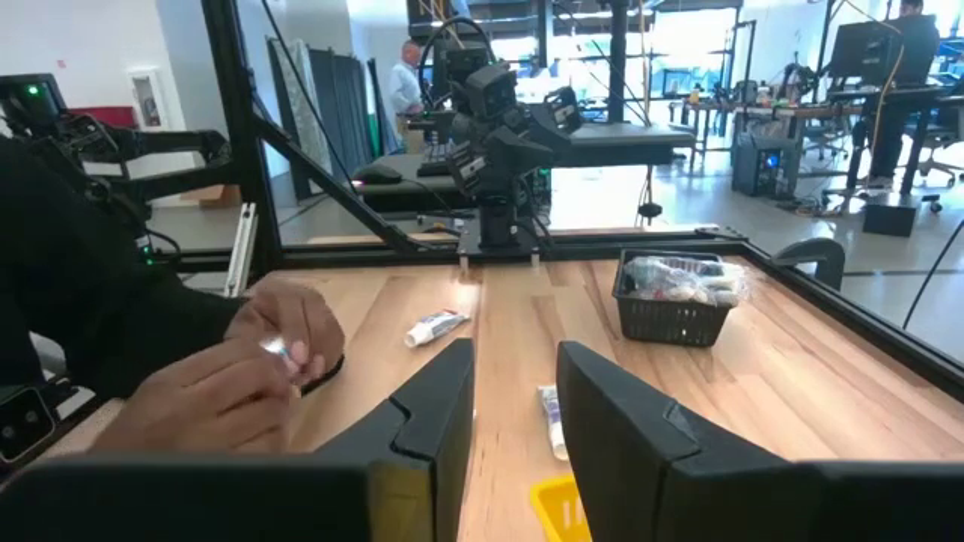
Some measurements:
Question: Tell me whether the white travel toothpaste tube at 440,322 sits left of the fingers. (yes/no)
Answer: yes

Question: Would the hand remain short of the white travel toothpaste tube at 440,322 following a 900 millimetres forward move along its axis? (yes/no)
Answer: no

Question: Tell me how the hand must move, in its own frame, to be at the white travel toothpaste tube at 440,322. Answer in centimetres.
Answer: left by 5.2 centimetres, down by 18.3 centimetres, forward by 38.9 centimetres

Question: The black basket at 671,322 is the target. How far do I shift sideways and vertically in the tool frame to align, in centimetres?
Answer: right by 17.6 centimetres, down by 15.5 centimetres

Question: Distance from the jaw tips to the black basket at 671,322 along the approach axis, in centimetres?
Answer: 33.2 centimetres

